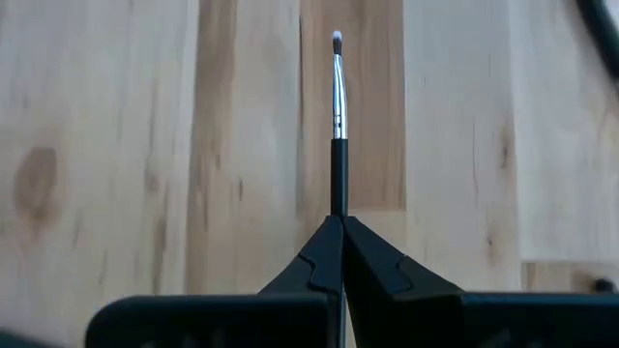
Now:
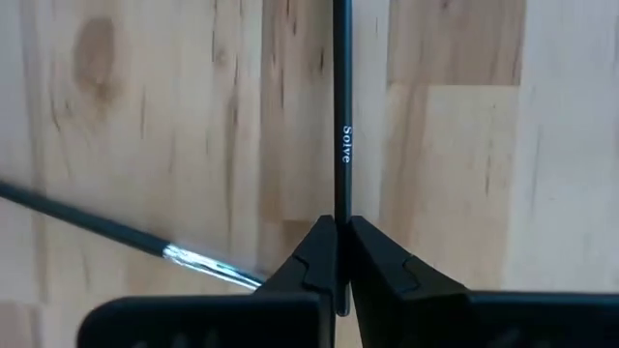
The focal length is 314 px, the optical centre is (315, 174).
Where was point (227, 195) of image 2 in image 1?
hidden
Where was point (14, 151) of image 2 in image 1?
out of view
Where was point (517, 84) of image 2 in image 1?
[403, 210]
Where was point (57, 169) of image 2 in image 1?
out of view
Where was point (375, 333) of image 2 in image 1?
on the gripper
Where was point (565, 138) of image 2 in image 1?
[445, 255]
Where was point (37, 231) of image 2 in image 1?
out of view
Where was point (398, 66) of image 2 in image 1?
[305, 194]
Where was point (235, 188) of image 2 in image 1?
hidden
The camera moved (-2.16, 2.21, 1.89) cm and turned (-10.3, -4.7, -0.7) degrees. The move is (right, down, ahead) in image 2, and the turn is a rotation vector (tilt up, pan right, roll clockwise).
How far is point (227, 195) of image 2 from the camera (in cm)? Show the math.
In image 1: hidden, so can't triangulate
Depth by eye ≈ 11.5 cm
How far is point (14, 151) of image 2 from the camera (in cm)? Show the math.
In image 1: out of view, so can't triangulate
Depth by eye ≈ 12.3 cm
